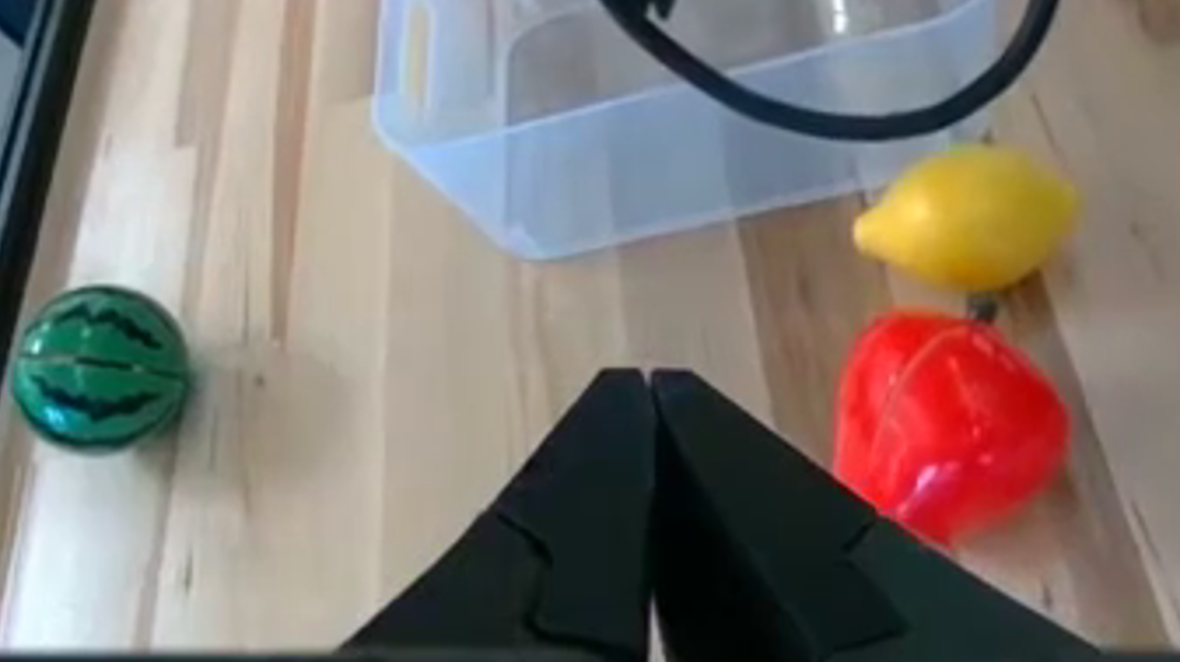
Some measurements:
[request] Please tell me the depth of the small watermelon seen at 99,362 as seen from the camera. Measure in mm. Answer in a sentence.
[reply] Seen from the camera, the small watermelon seen at 99,362 lies at a depth of 400 mm.
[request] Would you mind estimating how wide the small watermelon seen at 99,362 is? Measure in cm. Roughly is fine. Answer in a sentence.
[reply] To fit around the small watermelon seen at 99,362, the fingers should spread 6 cm.
